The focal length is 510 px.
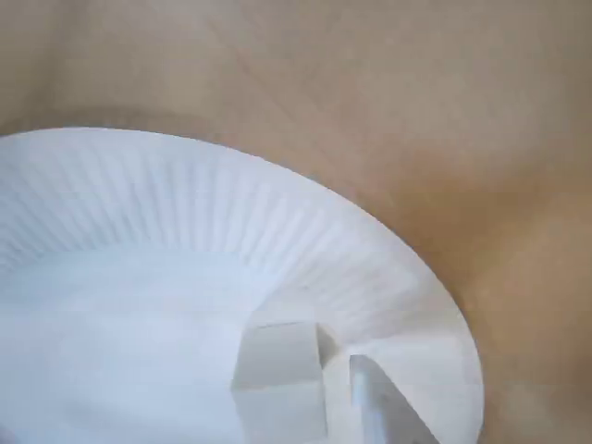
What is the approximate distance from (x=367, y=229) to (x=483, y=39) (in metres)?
0.052

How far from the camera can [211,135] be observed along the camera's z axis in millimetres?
107

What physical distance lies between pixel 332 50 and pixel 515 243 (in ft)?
0.224

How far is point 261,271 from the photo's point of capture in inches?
4.88

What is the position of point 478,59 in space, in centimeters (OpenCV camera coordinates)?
(3.2, -3.6, 10.4)

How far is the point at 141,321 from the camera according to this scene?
12.6 cm

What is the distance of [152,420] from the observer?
5.45 inches

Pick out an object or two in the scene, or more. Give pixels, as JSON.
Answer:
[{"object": "table", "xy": [417, 111]}, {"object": "block", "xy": [280, 376]}]

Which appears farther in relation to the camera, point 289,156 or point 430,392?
point 430,392

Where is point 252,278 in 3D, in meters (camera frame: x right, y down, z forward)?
(-0.020, 0.015, 0.125)

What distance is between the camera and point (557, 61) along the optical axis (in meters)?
0.105

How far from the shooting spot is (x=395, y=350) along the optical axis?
0.143 meters

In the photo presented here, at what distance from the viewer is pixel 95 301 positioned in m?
0.122

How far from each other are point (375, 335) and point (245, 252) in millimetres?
45

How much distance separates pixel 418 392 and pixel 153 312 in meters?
0.085

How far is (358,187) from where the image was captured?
115 mm
